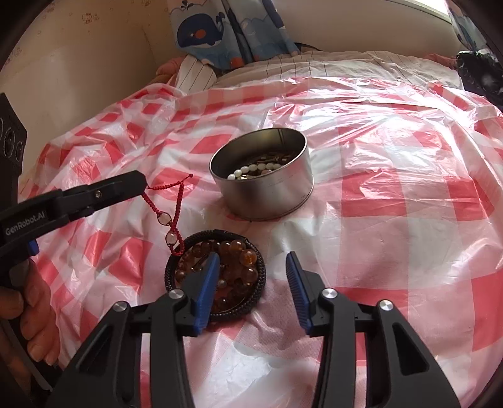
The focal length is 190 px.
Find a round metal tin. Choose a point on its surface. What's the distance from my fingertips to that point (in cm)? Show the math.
Where the fingertips would meet: at (253, 264), depth: about 12.9 cm
Round metal tin: at (267, 194), depth: about 16.0 cm
Ahead = object depth - fingertip depth = 16.0 - 12.9 = 3.1 cm
Right of the fingertips: about 1.1 cm
Down from the fingertips: about -5.0 cm
Distance = sqrt(ahead^2 + right^2 + down^2) = sqrt(3.1^2 + 1.1^2 + (-5.0)^2) = 6.0 cm
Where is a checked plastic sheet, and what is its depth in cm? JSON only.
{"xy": [392, 188], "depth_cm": 13.6}
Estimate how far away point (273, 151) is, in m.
0.222
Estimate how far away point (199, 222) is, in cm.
18.7
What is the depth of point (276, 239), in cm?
15.3
